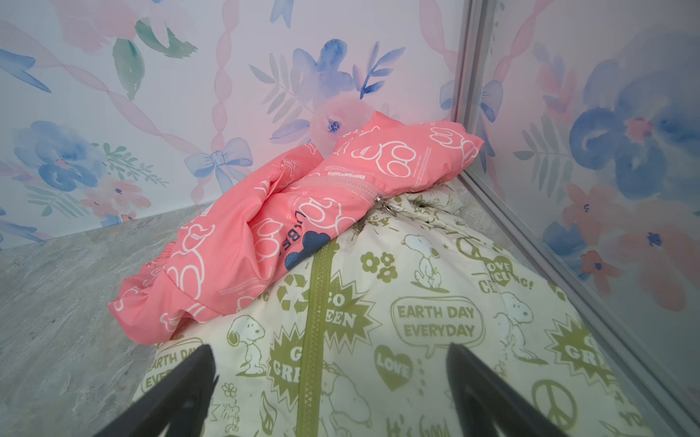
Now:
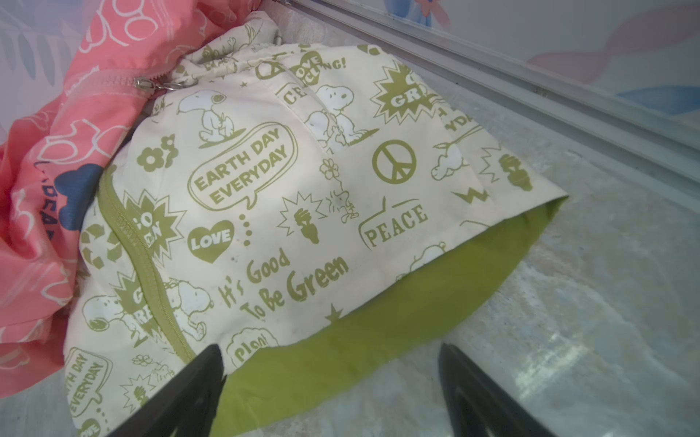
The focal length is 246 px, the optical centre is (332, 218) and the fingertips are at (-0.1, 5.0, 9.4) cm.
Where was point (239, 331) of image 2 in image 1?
out of view
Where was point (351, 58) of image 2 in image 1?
[537, 285]
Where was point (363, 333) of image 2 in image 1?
out of view
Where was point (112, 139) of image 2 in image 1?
[345, 224]
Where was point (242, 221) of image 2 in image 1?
[419, 366]
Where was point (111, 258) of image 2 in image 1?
[295, 308]
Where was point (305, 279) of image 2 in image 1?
out of view
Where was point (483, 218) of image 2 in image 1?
out of view
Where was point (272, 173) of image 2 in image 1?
[454, 340]
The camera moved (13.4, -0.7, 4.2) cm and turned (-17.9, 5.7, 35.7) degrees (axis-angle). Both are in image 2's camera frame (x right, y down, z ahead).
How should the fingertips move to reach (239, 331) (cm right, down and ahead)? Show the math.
Match in image 1: out of view, so can't triangulate
Depth by eye ≈ 15.5 cm
Right of the camera ≈ -5.9 cm
Down from the camera ≈ 6.7 cm
Offset = (right, down, depth) − fingertips = (-5.9, 6.7, 15.5) − (-0.1, 5.0, 9.4) = (-5.8, 1.7, 6.1) cm
Between the fingers? no
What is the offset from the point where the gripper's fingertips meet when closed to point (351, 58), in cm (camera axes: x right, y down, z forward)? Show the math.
Match in image 1: (537, 285)
Lens distortion: small
With the camera's turn undone = (537, 285) rotated by (17.9, -5.7, -35.7) degrees = (485, 90)
Shift in x = 485 − 351 = 134 px
Pixels from centre = 485 − 332 = 153 px
Depth = (focal length × move right − pixels from centre × move ahead) / shift = (246 × 13.4 − 153 × 4.2) / 134 = (3296.4 − 642.6) / 134 = 2653.8 / 134 = 19.8 cm
Right of the camera ≈ 1.5 cm
Down from the camera ≈ -12.1 cm
Offset = (right, down, depth) − fingertips = (1.5, -12.1, 19.8) − (-0.1, 5.0, 9.4) = (1.6, -17.1, 10.4) cm
Between the fingers? no
